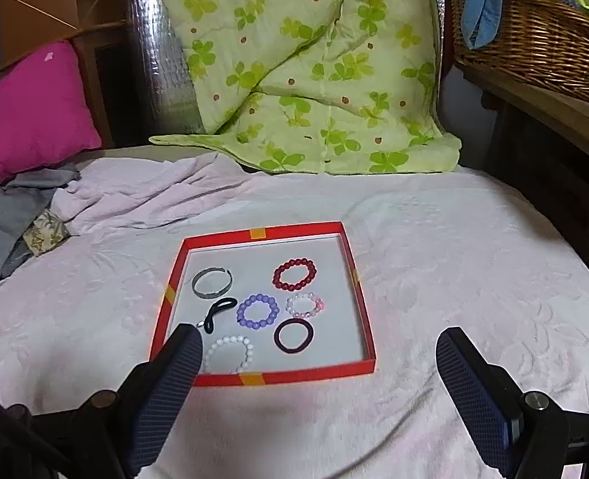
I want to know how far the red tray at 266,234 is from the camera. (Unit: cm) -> 57.0 centimeters
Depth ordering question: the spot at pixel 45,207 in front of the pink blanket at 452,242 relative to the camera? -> No
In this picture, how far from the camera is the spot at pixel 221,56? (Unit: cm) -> 90.2 centimeters
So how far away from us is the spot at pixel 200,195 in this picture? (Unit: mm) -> 714 millimeters
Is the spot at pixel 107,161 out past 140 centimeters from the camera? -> No
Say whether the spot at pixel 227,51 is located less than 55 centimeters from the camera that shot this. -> No
